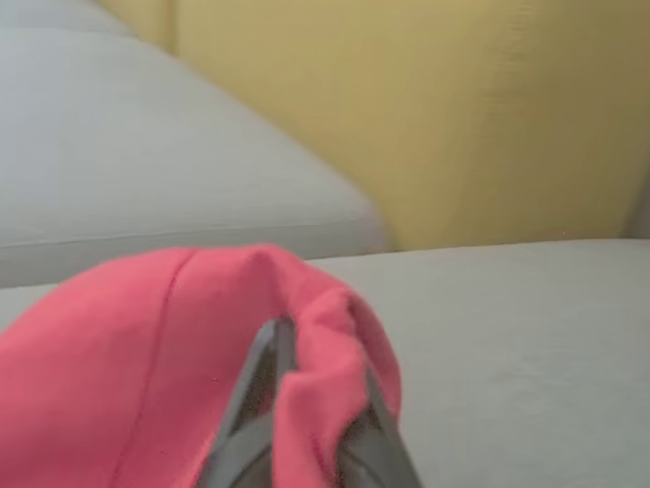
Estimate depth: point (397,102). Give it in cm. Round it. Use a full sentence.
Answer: As far as I can tell, point (397,102) is 76 centimetres from the camera.
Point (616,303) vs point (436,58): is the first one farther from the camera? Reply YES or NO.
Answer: NO.
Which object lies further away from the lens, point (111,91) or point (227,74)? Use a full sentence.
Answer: Seen from the camera, of point (111,91) and point (227,74) the further one is point (227,74).
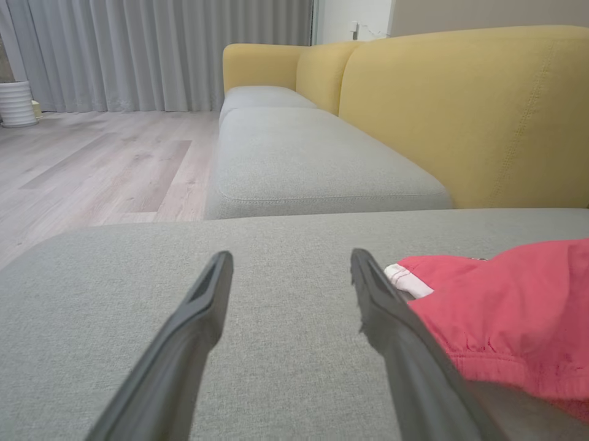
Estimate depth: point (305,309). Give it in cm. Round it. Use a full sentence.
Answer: As far as I can tell, point (305,309) is 27 centimetres from the camera.
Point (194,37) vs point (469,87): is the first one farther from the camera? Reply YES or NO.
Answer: YES.
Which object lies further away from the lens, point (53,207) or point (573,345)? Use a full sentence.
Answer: Seen from the camera, of point (53,207) and point (573,345) the further one is point (53,207).
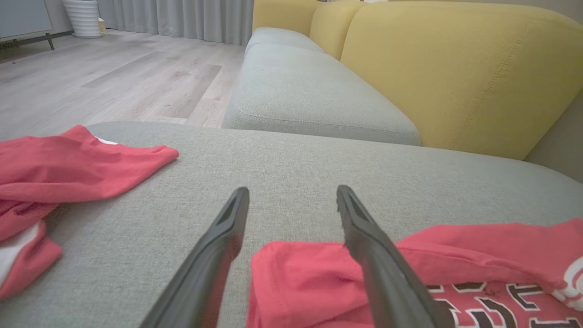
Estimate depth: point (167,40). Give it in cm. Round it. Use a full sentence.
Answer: As far as I can tell, point (167,40) is 283 centimetres from the camera.
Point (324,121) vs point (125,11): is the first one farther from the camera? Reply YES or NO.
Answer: NO.
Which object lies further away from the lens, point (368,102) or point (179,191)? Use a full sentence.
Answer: Seen from the camera, of point (368,102) and point (179,191) the further one is point (368,102).
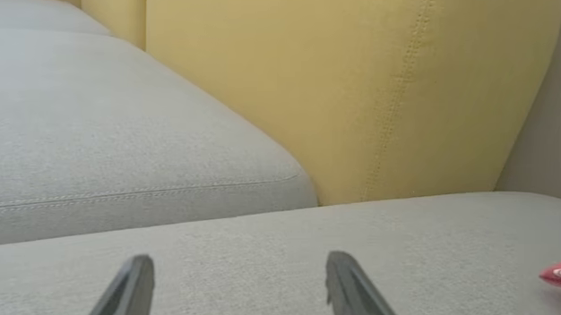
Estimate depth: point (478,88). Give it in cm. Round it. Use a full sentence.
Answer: As far as I can tell, point (478,88) is 63 centimetres from the camera.
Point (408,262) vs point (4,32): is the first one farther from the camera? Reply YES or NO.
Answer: NO.
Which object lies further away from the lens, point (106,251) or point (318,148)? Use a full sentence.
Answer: Seen from the camera, of point (106,251) and point (318,148) the further one is point (318,148).
